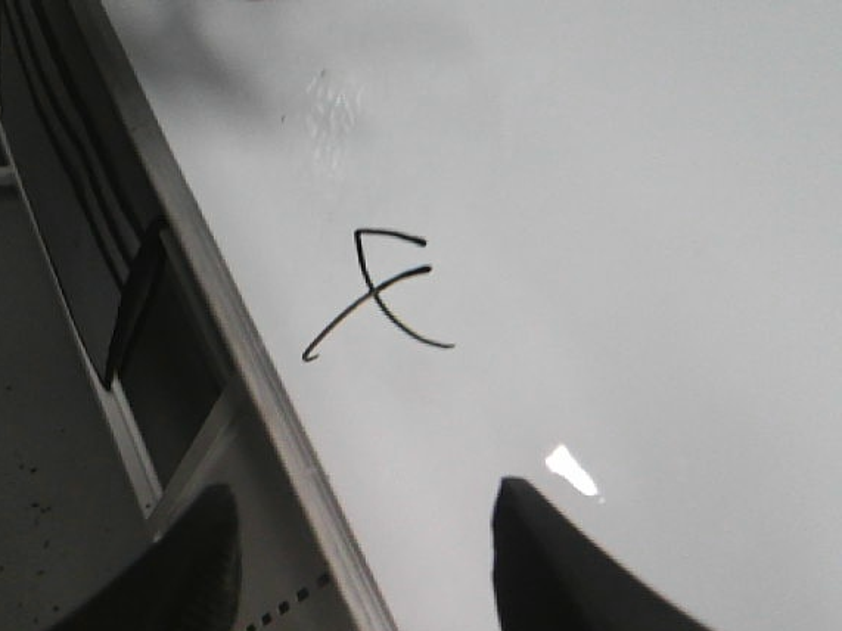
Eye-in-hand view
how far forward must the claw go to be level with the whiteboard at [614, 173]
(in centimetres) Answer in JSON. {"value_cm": 24.0}
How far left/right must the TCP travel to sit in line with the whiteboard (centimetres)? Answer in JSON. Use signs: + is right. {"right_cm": 11.3}
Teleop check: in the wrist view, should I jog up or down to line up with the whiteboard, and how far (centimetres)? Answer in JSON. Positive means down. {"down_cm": -2.5}
